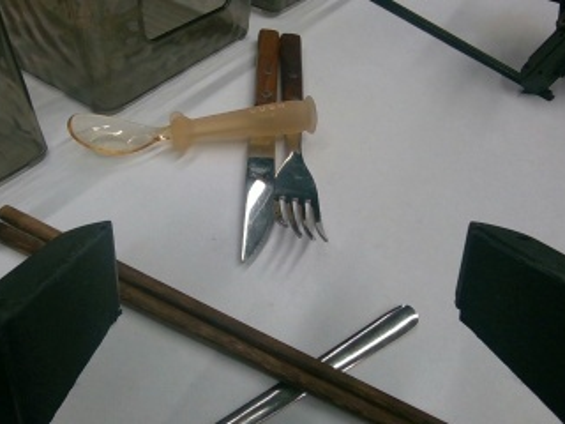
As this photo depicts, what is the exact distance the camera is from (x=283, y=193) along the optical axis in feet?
0.630

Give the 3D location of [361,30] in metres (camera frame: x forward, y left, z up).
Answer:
(0.342, -0.068, 0.159)

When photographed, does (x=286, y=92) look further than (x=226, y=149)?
Yes

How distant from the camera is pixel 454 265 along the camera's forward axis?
0.611 ft

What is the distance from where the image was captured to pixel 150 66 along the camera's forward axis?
0.220m

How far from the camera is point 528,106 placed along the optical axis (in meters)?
0.299

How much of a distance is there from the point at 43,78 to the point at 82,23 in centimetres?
6.7

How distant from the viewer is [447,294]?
0.175 m

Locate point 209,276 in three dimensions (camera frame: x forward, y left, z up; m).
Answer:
(0.159, 0.031, -0.027)

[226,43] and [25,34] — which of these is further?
[226,43]

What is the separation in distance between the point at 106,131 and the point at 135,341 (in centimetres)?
11.8

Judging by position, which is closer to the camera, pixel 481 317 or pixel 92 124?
pixel 481 317

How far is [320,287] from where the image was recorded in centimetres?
16.6

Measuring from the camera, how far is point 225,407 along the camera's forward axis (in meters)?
0.128

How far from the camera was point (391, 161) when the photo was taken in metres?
0.229

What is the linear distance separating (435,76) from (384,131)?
0.320 ft

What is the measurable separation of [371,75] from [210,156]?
0.510 ft

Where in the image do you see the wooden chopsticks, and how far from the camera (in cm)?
[170,306], 14.4 cm
